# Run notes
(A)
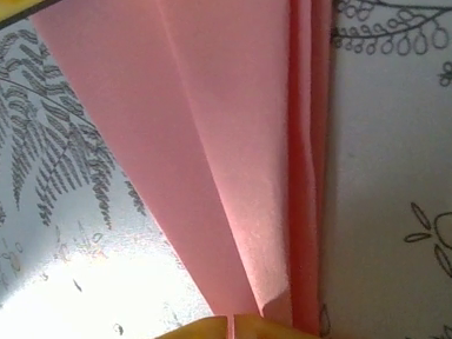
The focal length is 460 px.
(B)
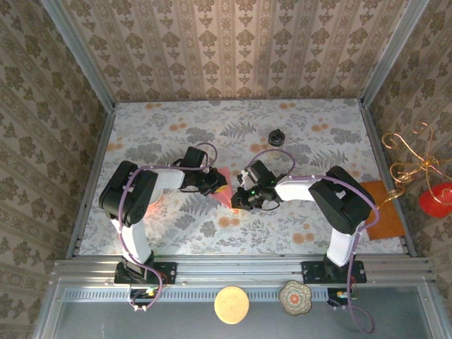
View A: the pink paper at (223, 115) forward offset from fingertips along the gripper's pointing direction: 11 mm.
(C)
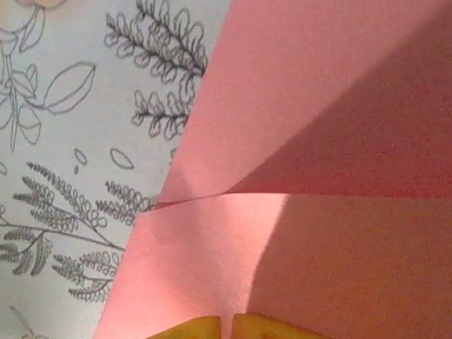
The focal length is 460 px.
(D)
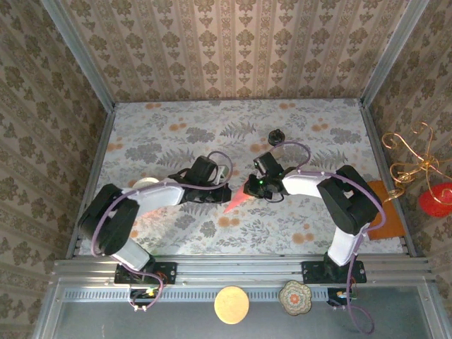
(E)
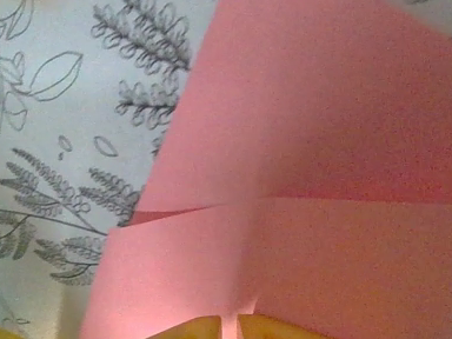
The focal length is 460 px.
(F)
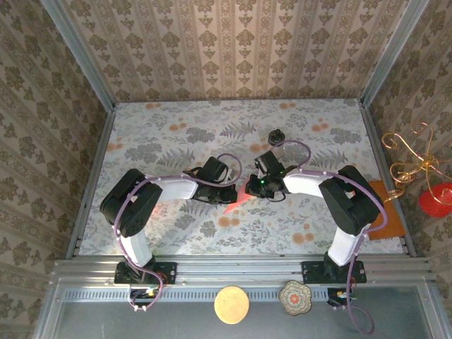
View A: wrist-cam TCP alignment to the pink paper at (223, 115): Left 2 mm, then up 44 mm.
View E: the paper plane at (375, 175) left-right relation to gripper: Right.
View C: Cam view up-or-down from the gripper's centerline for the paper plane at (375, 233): Up.
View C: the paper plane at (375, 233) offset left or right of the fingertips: Right 22 mm.
